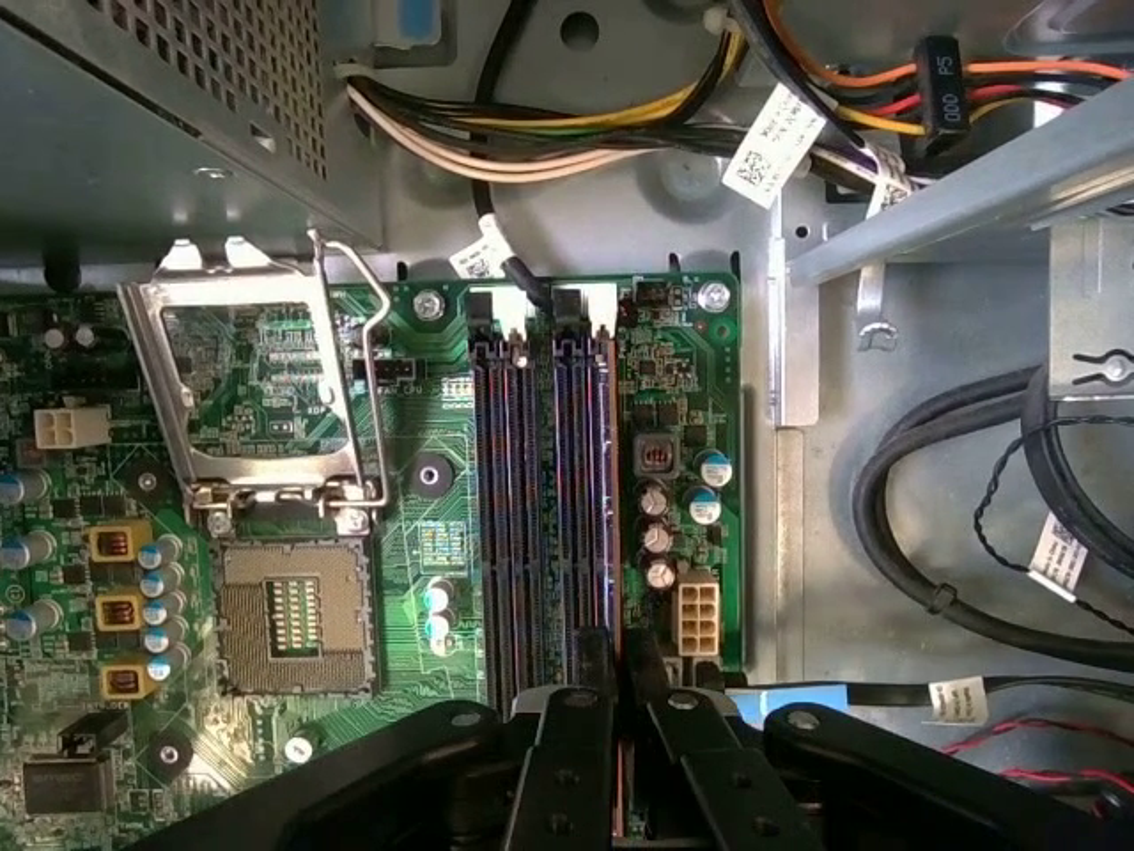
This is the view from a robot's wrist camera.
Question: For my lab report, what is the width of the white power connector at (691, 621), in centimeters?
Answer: 1.1 cm

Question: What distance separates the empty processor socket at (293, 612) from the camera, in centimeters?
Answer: 18.5 cm

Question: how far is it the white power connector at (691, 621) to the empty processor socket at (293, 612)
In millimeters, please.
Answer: 105 mm

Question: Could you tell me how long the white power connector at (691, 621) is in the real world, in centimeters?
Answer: 2.0 cm

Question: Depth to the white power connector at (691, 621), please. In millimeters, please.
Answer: 176 mm

